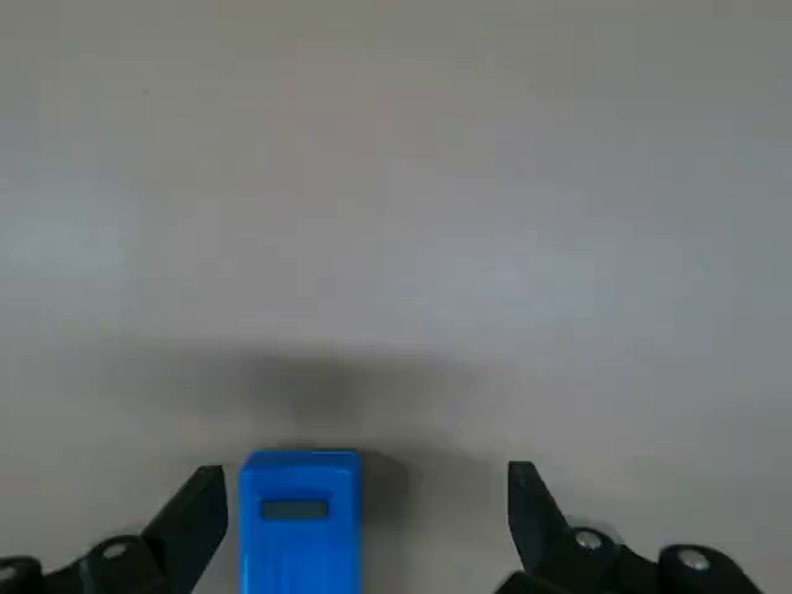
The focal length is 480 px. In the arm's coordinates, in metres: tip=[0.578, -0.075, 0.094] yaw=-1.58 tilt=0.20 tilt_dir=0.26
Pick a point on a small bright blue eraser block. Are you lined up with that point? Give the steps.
Small bright blue eraser block: pixel (298, 495)
Spot straight below the gripper: (391, 420)
Error right in the picture: about -0.039 m
Error up in the picture: about -0.027 m
Picture right, in the arm's axes = (cos(yaw), sin(yaw)) = (cos(-1.58), sin(-1.58)) = (-0.009, -1.000)
Picture up, in the arm's axes = (-sin(yaw), cos(yaw)) = (1.000, -0.009)
Move = error right * picture right + error up * picture up = -0.039 * (-0.009, -1.000) + (-0.027) * (1.000, -0.009) = (-0.027, 0.039) m
Target = tip + move = (0.578, -0.075) + (-0.027, 0.039) = (0.551, -0.036) m
Distance to move = sqrt((-0.027)^2 + 0.039^2) = 0.047 m
Lined up (within 0.02 m)? 0.047 >= 0.02, so no
